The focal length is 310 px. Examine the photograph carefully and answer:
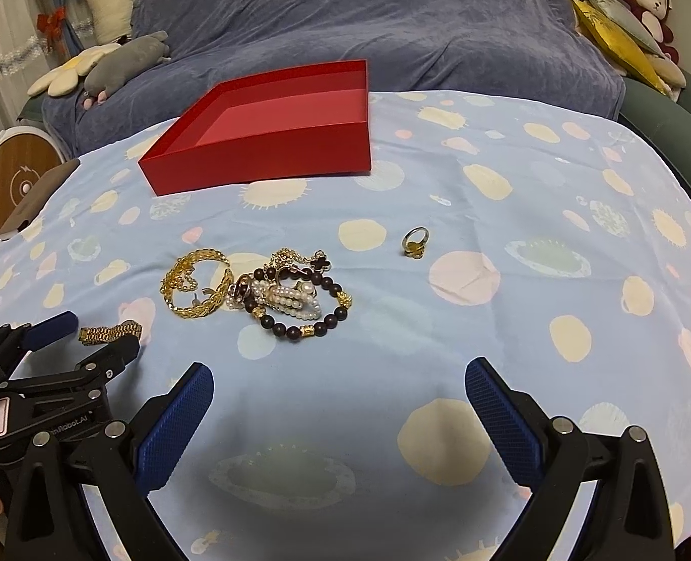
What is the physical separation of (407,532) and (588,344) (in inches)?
6.07

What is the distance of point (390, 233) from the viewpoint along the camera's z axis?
0.730 feet

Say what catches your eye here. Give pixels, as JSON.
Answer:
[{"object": "bracelets", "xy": [301, 302]}, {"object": "ring", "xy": [416, 242]}]

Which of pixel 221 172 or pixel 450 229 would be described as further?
pixel 221 172

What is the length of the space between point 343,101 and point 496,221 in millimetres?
281

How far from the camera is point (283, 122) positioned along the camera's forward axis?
358 millimetres

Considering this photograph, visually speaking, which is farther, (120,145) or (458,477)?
(120,145)

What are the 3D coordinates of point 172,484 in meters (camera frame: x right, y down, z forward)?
(-0.094, 0.114, 0.124)

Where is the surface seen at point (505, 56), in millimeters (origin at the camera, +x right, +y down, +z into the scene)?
(470, -641, 633)

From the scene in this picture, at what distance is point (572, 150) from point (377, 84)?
612 millimetres

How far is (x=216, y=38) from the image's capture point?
91.7cm

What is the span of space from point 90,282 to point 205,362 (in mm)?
170

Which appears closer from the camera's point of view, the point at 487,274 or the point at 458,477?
the point at 458,477

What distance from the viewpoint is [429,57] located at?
66.9cm

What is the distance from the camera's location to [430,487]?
0.396 ft

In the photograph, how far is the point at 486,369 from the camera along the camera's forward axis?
0.331 ft

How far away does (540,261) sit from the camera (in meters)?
0.194

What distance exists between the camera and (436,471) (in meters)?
0.126
